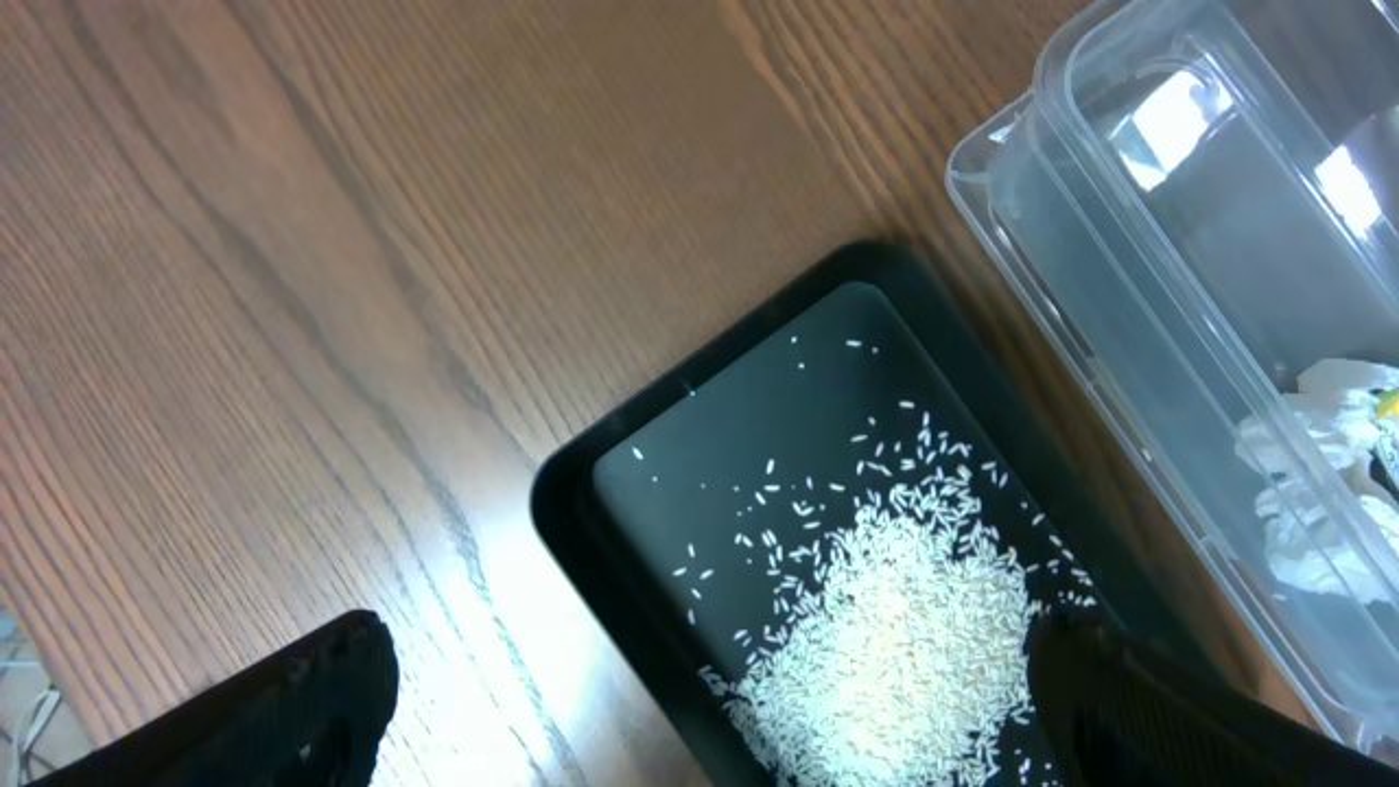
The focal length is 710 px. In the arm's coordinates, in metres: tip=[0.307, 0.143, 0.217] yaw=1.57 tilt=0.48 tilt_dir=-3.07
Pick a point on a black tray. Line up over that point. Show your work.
Black tray: pixel (648, 488)
Where the gripper would land: (718, 483)
Offset right in the picture ≈ -0.033 m
Offset up in the picture ≈ -0.003 m
Picture right, in the arm's axes = (cos(yaw), sin(yaw)) = (cos(1.57), sin(1.57)) = (0.001, 1.000)
Picture up, in the arm's axes = (-sin(yaw), cos(yaw)) = (-1.000, 0.001)
Move = offset right × picture right + offset up × picture up = -0.033 × (0.001, 1.000) + (-0.003) × (-1.000, 0.001) = (0.003, -0.033) m
Goal = tip + move = (0.307, 0.143) + (0.003, -0.033) = (0.310, 0.110) m
Length of the move = √(0.003² + (-0.033)²) = 0.033 m
Lined up already (within 0.02 m)? 0.033 ≥ 0.02, so no
